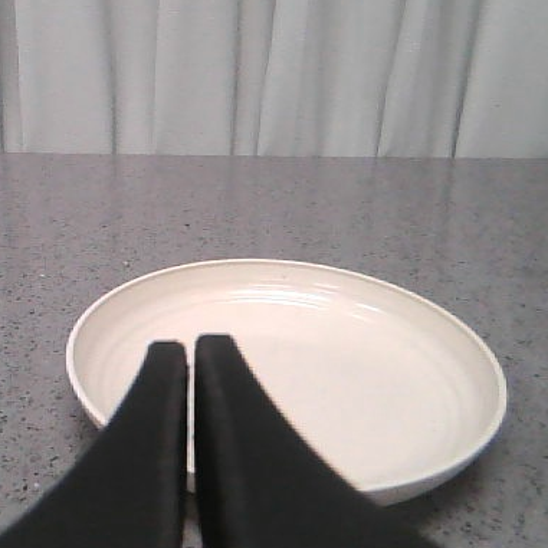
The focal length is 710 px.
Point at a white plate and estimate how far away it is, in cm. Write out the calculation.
Position in the image: (393, 390)
Edges: (87, 310), (497, 423)
Size in pixels = √((497 - 87)² + (423 - 310)²) = 425 px
Physical size ≈ 19.6 cm
Distance from the camera = focal length · physical size / size in pixels = 710 · 19.6 / 425 = 32.7 cm
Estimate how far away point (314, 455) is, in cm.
8.1
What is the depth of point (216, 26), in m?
0.73
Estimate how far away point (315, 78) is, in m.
0.76
